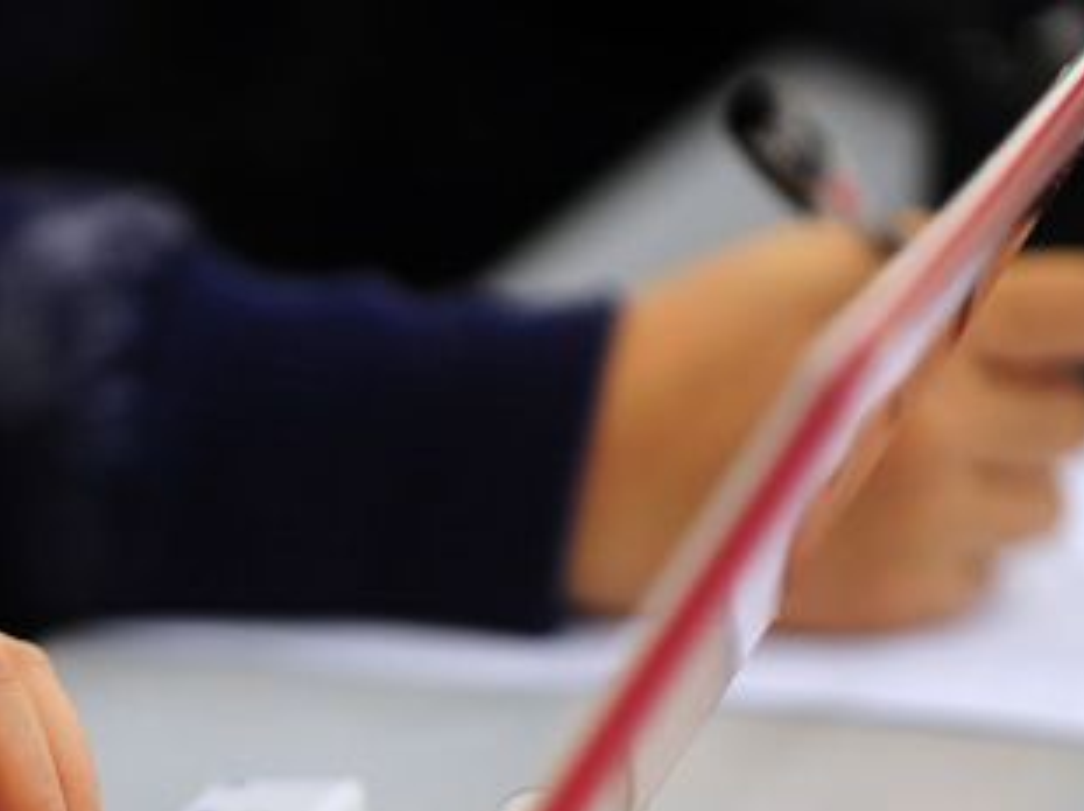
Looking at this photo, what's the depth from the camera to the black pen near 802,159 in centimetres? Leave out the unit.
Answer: 86.7
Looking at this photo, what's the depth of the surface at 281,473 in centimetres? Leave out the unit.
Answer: 86.8
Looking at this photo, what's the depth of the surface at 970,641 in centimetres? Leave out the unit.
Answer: 83.2
